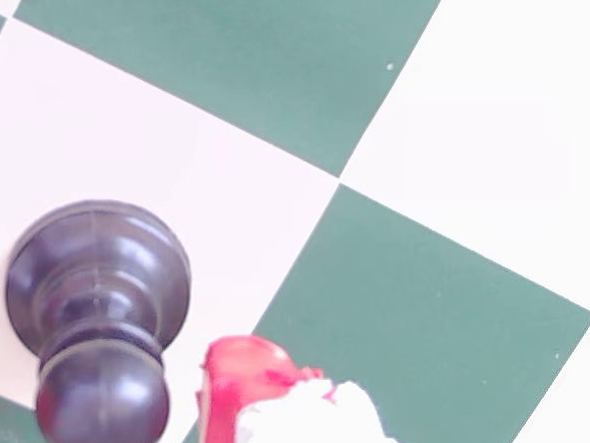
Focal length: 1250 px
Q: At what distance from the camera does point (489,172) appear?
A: About 126mm.
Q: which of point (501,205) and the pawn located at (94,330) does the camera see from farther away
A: Point (501,205).
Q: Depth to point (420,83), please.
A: About 121mm.
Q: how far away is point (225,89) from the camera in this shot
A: About 118mm.
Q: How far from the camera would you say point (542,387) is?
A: About 137mm.
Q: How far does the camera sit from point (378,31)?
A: About 118mm.
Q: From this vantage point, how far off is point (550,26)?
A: About 122mm.
